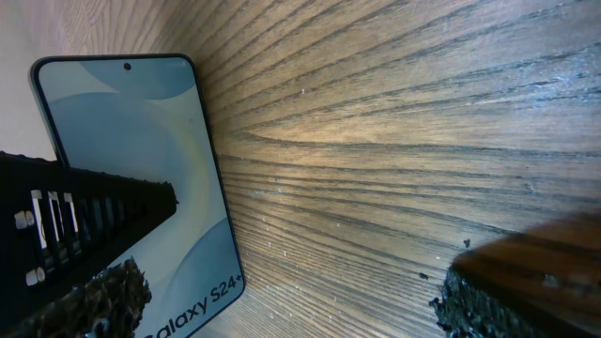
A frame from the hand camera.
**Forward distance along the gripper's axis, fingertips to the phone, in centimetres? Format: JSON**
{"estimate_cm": 7.0}

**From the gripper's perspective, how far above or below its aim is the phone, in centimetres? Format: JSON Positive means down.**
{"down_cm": -3.5}

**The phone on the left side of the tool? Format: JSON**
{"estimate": true}

